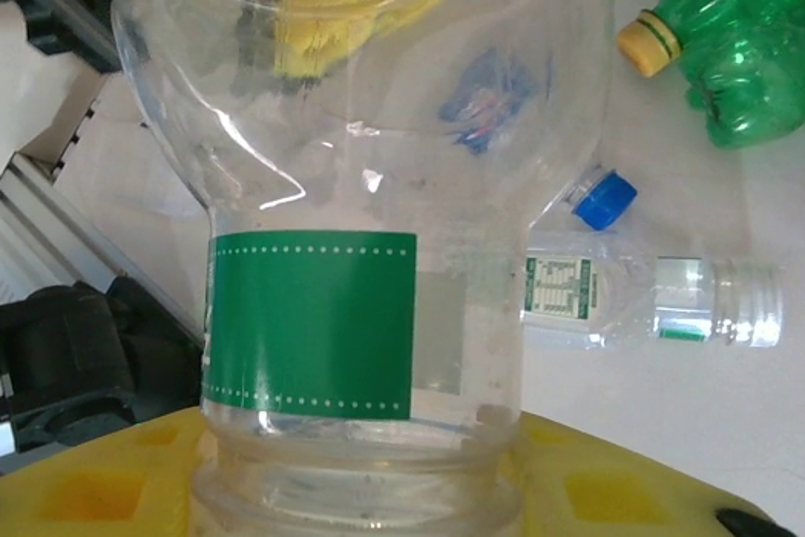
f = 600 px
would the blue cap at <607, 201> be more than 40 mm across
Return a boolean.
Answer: false
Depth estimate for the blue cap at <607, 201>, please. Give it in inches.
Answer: 12.2
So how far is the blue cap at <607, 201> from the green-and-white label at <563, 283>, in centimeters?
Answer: 5.5
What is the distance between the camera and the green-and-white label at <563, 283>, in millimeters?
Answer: 287
